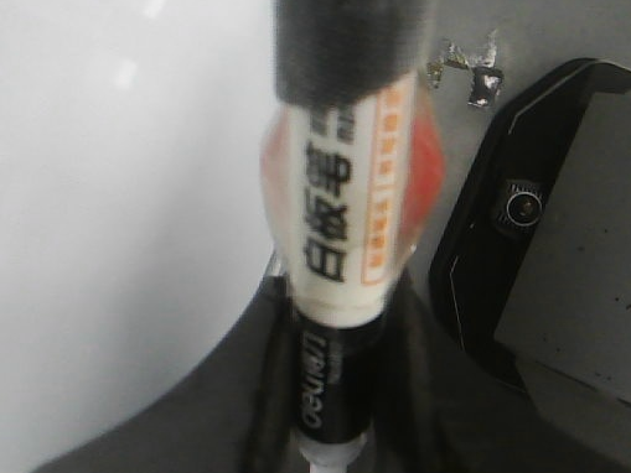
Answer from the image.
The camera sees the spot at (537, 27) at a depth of 104.2 cm.
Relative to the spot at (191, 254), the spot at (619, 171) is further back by 38.8 cm.
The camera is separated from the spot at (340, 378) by 10.3 cm.
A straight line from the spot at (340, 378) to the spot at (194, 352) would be 27.4 cm long.
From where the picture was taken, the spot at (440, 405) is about 7.9 cm away.
